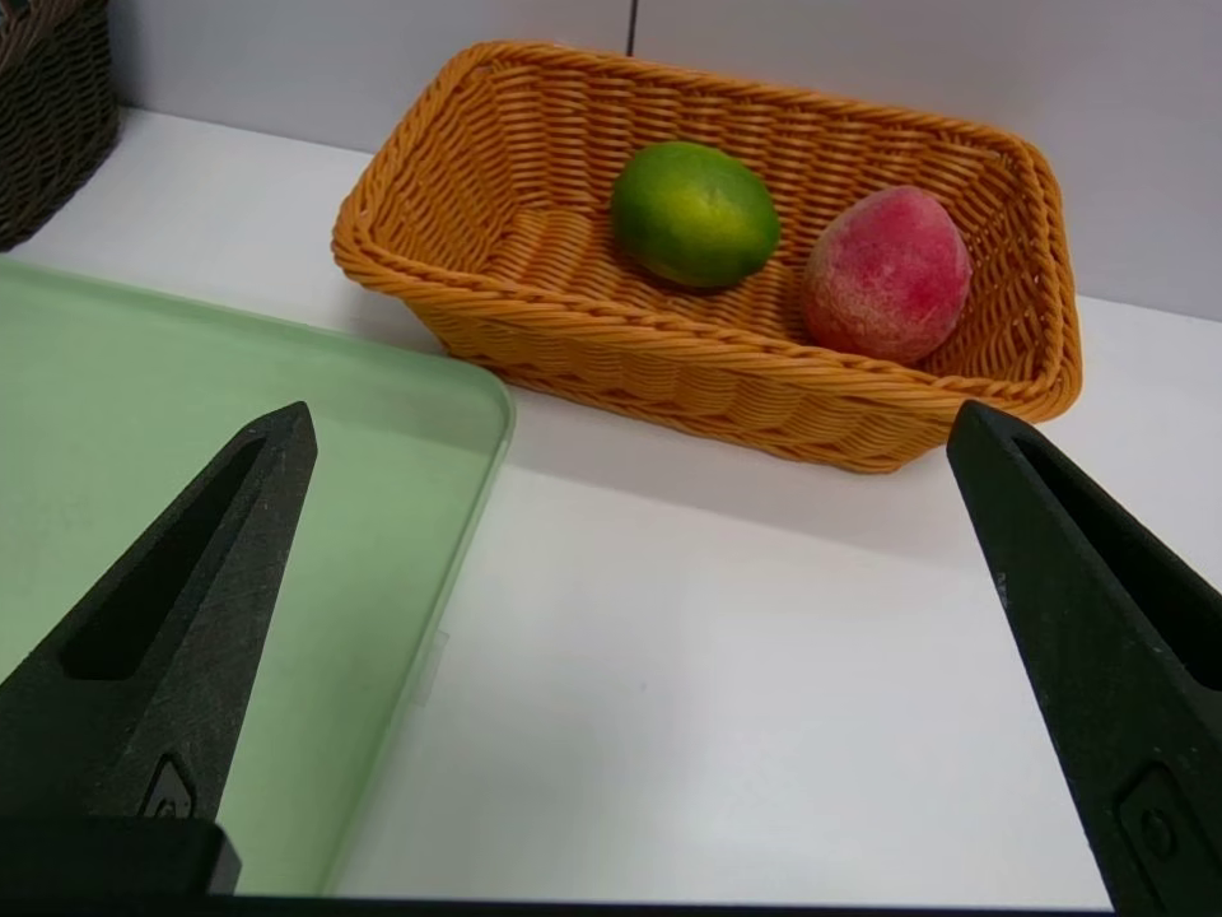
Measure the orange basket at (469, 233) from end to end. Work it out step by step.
Actual span: about 29.1 cm
Endpoints: (354, 190), (1076, 327)
Apparent span = sqrt((1076 - 354)^2 + (327 - 190)^2) = 735 px
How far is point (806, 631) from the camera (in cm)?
32.6
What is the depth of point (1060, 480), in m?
0.099
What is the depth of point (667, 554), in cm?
34.5
